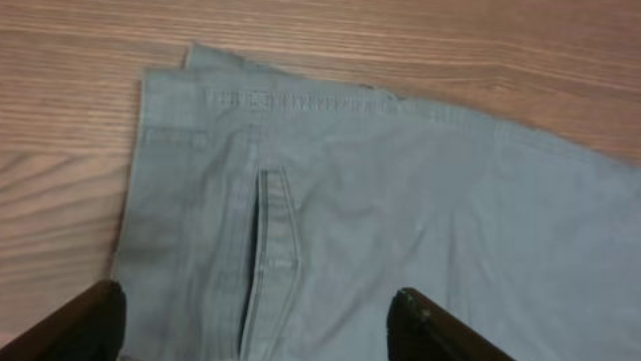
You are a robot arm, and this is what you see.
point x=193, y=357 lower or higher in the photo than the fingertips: lower
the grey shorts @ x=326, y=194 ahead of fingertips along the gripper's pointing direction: 7.8 inches
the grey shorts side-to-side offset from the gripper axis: right by 1.9 inches
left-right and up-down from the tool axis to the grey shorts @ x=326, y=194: right by 1.9 inches, down by 3.7 inches
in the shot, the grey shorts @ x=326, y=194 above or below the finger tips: above
